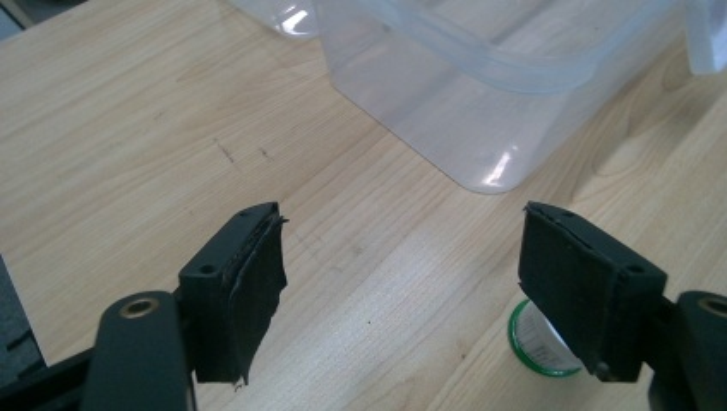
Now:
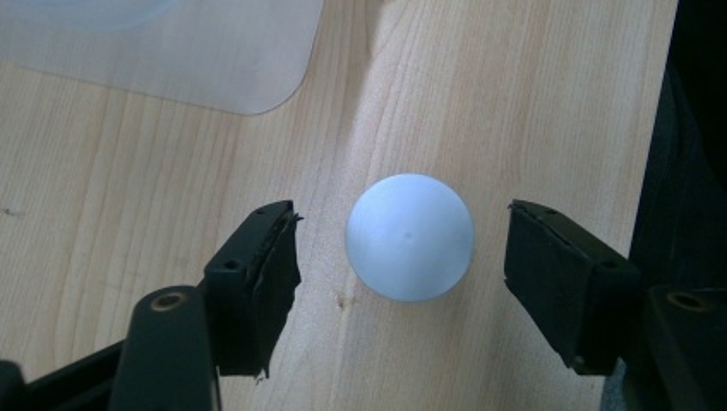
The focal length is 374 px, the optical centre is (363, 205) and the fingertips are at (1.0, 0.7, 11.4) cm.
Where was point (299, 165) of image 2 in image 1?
[483, 238]
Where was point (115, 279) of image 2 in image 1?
[301, 233]
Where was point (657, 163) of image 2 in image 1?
out of view
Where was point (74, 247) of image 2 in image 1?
[289, 197]
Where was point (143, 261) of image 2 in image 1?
[330, 233]
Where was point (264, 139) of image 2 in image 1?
[466, 208]
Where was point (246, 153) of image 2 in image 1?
[448, 209]
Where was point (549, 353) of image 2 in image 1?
out of view
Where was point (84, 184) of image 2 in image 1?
[324, 165]
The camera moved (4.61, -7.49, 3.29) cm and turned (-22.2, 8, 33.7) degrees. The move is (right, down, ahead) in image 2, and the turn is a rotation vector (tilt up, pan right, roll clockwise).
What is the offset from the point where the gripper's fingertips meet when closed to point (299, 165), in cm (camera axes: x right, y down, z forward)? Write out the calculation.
In image 1: (483, 238)
Lens distortion: small
Corrected for the turn = (483, 238) rotated by (22.2, -8, -33.7) degrees = (391, 38)
Parallax in y = 38 - 165 = -127 px
Pixels from centre = 38 - 205 = -167 px
Depth = (focal length * move down - pixels from centre * move ahead) / parallax = (374 * (-7.49) - (-167) * 3.29) / (-127) = (-2801.26 - (-549.43)) / (-127) = -2251.83 / (-127) = 17.7 cm
Right of the camera = (x - centre x) * depth / focal length = (299 - 363) * 17.7 / 374 = -3.0 cm
Down from the camera = (y - centre y) * depth / focal length = (165 - 205) * 17.7 / 374 = -1.9 cm
From the fingertips = (right, down, depth) - fingertips = (-3.0, -1.9, 17.7) - (1.0, 0.7, 11.4) = (-4.0, -2.6, 6.3) cm
Would closing now pinch that exact spot? no
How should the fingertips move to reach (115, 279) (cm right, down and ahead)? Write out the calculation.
In image 1: (301, 233)
Lens distortion: small
Corrected for the turn = (301, 233) rotated by (22.2, -8, -33.7) degrees = (230, 140)
Parallax in y = 140 - 279 = -139 px
Pixels from centre = 140 - 205 = -65 px
Depth = (focal length * move down - pixels from centre * move ahead) / parallax = (374 * (-7.49) - (-65) * 3.29) / (-139) = (-2801.26 - (-213.85)) / (-139) = -2587.41 / (-139) = 18.6 cm
Right of the camera ≈ -12.5 cm
Down from the camera ≈ 3.7 cm
From the fingertips = (right, down, depth) - fingertips = (-12.5, 3.7, 18.6) - (1.0, 0.7, 11.4) = (-13.5, 3.0, 7.2) cm
Would closing now pinch that exact spot? no
